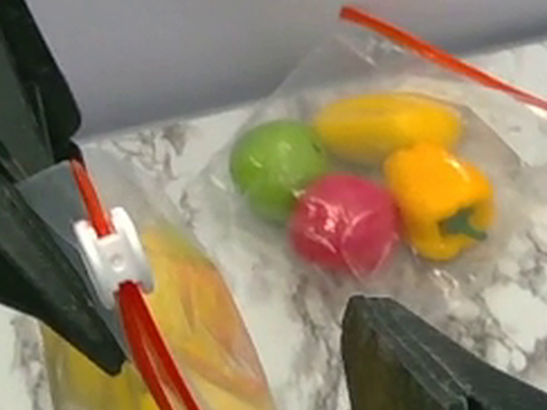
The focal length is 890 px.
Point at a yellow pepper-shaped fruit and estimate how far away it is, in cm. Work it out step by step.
Position in the image: (444, 192)
Opposite edges: (424, 144), (463, 250)
Apparent size = √((463 − 424)² + (250 − 144)²) = 113 px
True size ≈ 8.4 cm
Distance from the camera = focal length × true size ÷ apparent size = 890 × 8.4 ÷ 113 = 66.2 cm
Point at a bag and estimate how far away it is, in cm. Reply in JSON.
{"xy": [390, 170], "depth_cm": 67.6}
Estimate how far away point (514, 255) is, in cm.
67.1
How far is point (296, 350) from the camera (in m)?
0.657
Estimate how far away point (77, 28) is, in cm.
77.8
